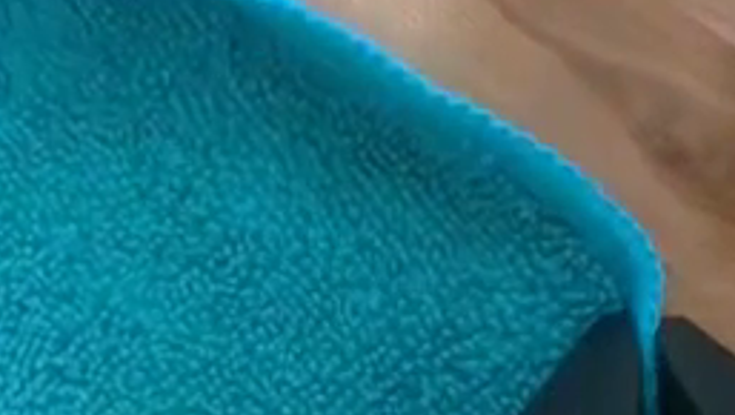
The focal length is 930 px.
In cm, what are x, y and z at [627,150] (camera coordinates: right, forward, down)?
(3.1, 10.9, -0.7)

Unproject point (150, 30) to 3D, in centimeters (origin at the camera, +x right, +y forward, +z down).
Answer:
(-2.8, 13.3, -2.4)

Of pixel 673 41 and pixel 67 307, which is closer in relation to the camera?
pixel 673 41

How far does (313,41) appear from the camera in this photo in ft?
0.407

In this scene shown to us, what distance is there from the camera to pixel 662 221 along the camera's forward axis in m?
0.107

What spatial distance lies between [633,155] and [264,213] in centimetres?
4.8

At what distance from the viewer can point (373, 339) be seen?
0.392 ft

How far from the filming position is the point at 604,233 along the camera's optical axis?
109 mm

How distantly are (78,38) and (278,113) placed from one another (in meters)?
0.031

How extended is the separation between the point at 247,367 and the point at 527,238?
40 millimetres

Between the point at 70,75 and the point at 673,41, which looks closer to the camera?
the point at 673,41

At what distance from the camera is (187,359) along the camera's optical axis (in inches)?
5.05

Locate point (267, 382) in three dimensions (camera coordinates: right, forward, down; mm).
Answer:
(-12, 124, 22)

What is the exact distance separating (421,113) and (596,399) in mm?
50

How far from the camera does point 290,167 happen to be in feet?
0.410

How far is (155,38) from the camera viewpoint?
5.23 inches

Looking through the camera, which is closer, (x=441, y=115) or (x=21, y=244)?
(x=441, y=115)

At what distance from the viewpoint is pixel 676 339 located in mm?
93

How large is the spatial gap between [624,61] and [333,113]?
38 mm

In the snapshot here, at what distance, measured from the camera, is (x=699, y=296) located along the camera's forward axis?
10.5cm

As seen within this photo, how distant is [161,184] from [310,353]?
3.0cm
